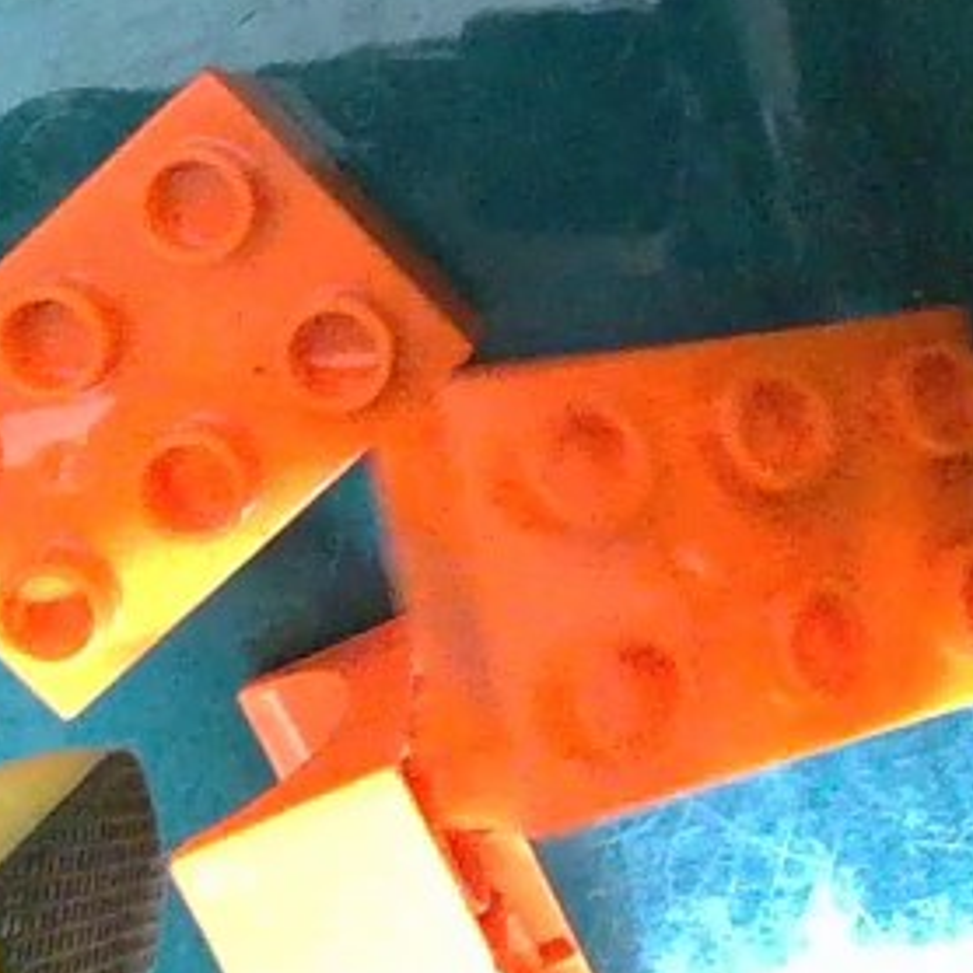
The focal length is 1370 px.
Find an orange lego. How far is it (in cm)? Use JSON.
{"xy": [201, 337], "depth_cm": 10.9}
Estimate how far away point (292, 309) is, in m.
0.109
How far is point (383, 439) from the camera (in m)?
0.110
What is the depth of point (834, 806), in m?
0.139
